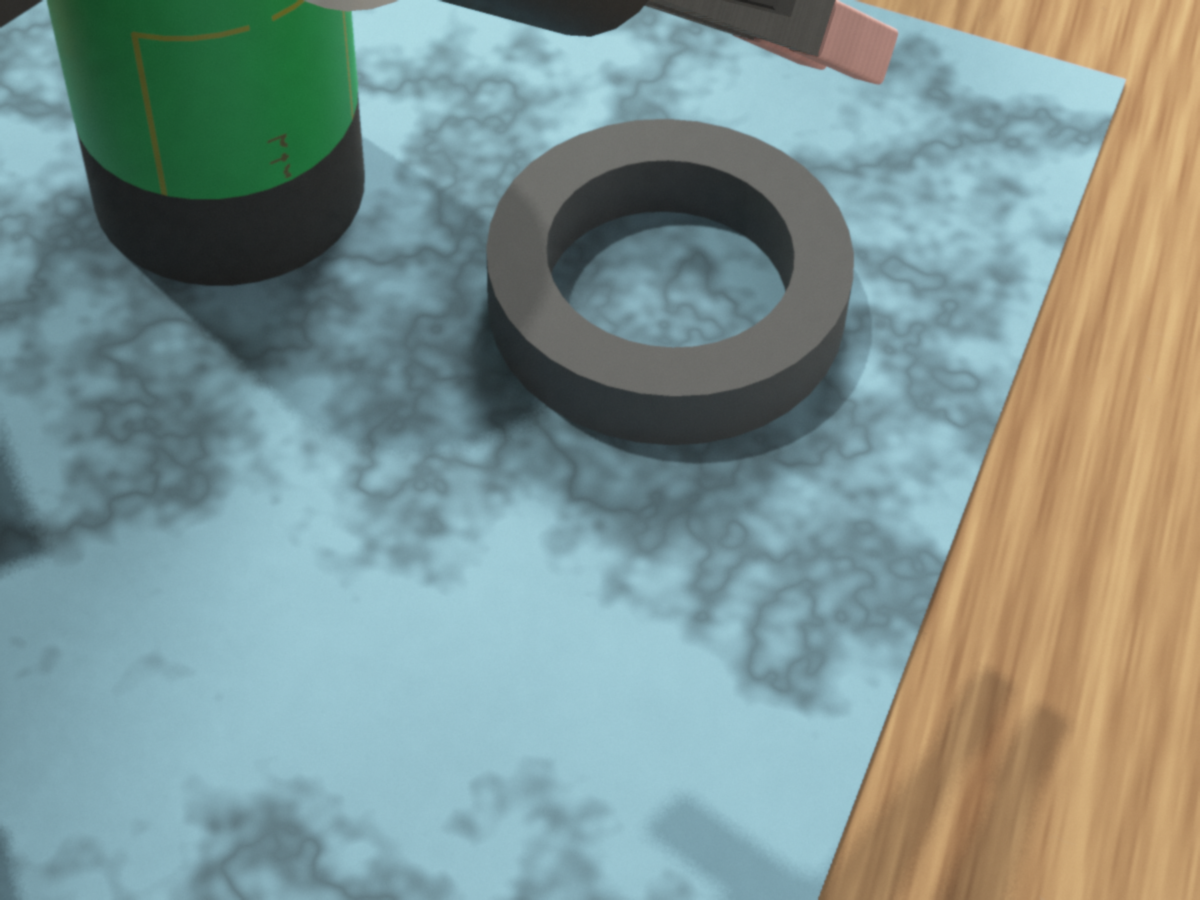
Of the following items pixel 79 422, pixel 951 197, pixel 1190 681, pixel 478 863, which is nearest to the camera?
pixel 478 863

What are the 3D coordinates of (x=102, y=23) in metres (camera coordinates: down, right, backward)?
(-0.118, -0.138, -0.622)

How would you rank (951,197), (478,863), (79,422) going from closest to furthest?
(478,863), (79,422), (951,197)

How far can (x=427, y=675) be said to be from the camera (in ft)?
2.042

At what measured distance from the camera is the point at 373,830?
0.594 m

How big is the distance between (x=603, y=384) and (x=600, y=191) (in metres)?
0.084

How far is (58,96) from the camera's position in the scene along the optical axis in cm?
75.2

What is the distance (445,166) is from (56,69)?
139mm

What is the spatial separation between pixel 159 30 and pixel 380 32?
16.5cm

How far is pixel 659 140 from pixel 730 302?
5.7 cm

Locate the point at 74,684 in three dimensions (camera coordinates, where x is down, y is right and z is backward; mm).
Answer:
(65, -145, -618)

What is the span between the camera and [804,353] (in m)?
0.663

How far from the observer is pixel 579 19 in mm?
390

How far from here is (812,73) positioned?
2.518 ft

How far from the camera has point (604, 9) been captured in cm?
38.9

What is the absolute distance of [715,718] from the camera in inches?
24.28

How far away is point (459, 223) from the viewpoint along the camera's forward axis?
2.370ft

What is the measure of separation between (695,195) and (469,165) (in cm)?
7.7

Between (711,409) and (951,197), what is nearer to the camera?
(711,409)

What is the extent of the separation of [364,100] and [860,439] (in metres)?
0.210

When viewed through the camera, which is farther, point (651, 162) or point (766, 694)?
point (651, 162)

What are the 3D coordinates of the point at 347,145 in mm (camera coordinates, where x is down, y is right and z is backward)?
(-94, -78, -695)
